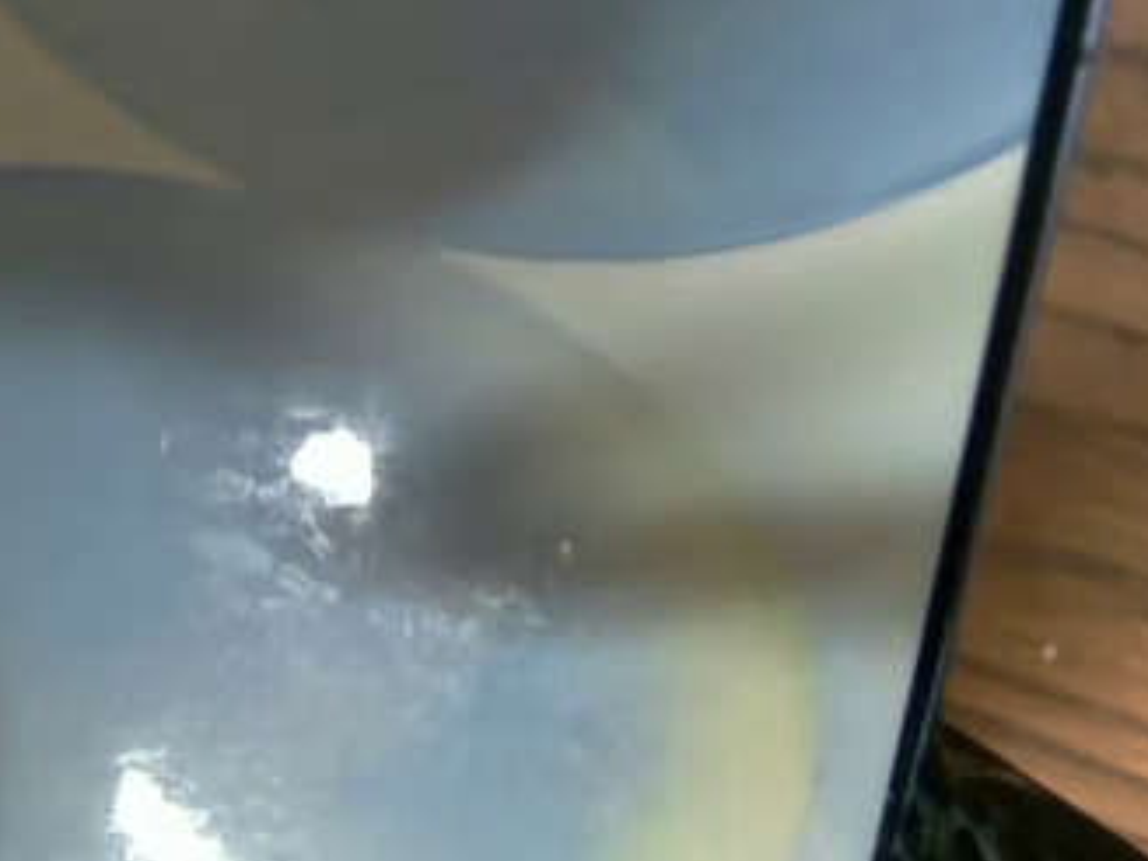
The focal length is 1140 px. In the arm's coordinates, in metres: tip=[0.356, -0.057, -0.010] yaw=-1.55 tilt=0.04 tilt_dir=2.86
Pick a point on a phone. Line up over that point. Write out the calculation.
Phone: pixel (376, 201)
Where the gripper would land: (432, 775)
Offset right in the image ≈ -0.003 m
Offset up in the image ≈ 0.054 m
Image right, in the arm's axes = (cos(yaw), sin(yaw)) = (cos(-1.55), sin(-1.55)) = (0.021, -1.000)
Image up, in the arm's axes = (-sin(yaw), cos(yaw)) = (1.000, 0.021)
Move = offset right × image right + offset up × image up = -0.003 × (0.021, -1.000) + 0.054 × (1.000, 0.021) = (0.054, 0.004) m
New position = tip + move = (0.356, -0.057) + (0.054, 0.004) = (0.410, -0.053) m
Distance to move = √(0.054² + 0.004²) = 0.054 m
Already lined up (within 0.02 m)? 0.054 ≥ 0.02, so no
